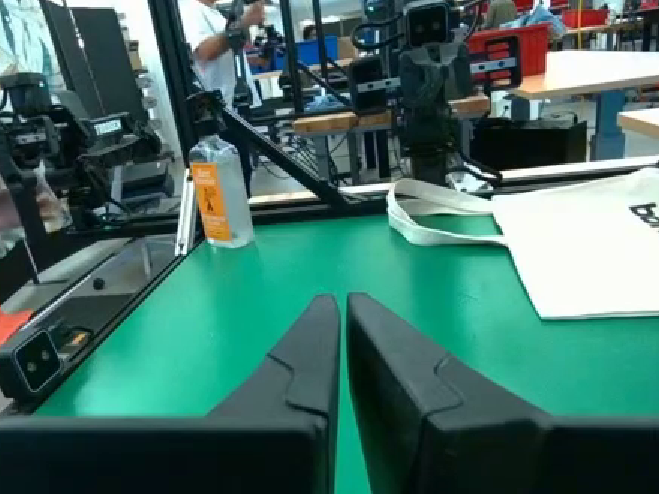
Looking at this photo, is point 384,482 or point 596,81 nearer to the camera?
point 384,482

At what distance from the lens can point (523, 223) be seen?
23.74 inches

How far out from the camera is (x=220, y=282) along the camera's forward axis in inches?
23.05

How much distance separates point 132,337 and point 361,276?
0.831 ft

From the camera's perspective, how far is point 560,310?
428 mm

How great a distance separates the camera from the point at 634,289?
44.2 centimetres

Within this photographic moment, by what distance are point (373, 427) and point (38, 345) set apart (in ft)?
1.385

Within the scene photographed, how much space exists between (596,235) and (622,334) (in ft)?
0.622

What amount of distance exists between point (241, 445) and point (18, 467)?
1.6 centimetres

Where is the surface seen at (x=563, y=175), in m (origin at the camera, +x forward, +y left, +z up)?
(0.759, -0.351, 0.107)

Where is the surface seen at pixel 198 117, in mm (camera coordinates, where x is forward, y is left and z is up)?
(659, 183, 180)

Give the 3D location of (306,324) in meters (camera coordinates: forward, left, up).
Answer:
(0.088, 0.004, -0.014)

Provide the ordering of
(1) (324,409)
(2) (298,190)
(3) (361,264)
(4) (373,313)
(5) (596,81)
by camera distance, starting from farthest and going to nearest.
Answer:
(5) (596,81), (2) (298,190), (3) (361,264), (4) (373,313), (1) (324,409)

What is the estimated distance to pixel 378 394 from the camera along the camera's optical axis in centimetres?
8.0

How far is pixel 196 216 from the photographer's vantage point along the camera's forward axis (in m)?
0.747

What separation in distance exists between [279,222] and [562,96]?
1520 mm

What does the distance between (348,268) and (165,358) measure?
0.230 meters

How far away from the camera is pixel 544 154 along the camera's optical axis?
2.345 meters

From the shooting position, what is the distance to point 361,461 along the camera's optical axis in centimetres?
30.3

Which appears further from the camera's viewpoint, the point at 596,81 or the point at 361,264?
the point at 596,81

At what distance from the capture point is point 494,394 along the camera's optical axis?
0.212ft

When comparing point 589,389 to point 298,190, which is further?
point 298,190

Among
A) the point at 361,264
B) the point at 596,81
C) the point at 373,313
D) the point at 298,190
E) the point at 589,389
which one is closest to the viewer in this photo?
the point at 373,313
